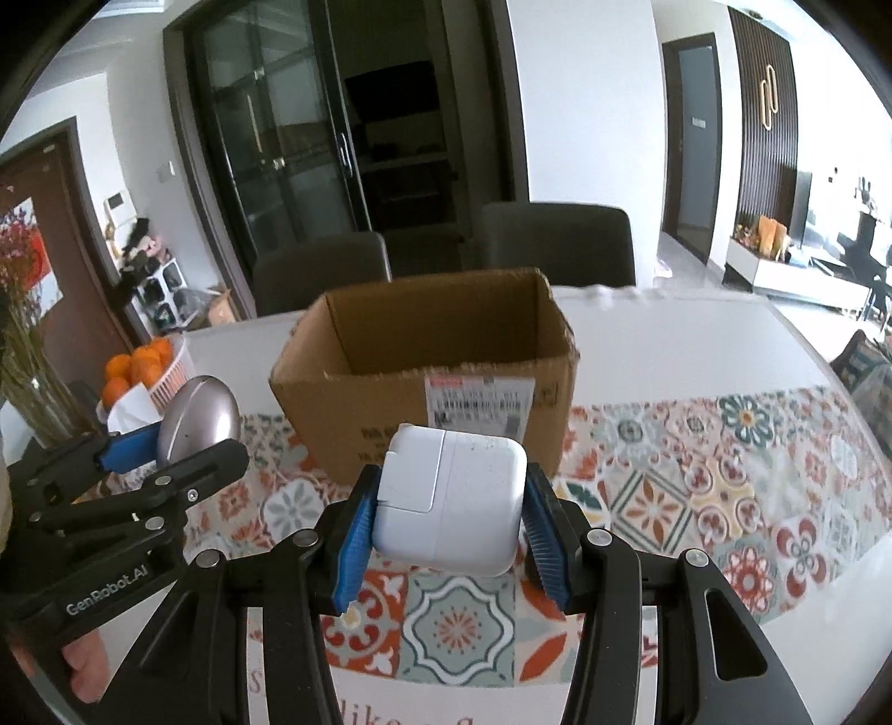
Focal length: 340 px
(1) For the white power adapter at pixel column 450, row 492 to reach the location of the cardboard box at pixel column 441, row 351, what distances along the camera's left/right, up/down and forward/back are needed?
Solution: 11 mm to the left / 69 mm up / 296 mm forward
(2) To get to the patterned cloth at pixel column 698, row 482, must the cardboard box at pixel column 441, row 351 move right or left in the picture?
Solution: Right
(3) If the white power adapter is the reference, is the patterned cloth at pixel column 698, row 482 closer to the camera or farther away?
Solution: Farther
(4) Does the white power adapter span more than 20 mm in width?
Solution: Yes
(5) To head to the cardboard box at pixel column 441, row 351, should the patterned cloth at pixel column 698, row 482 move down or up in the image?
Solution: Up
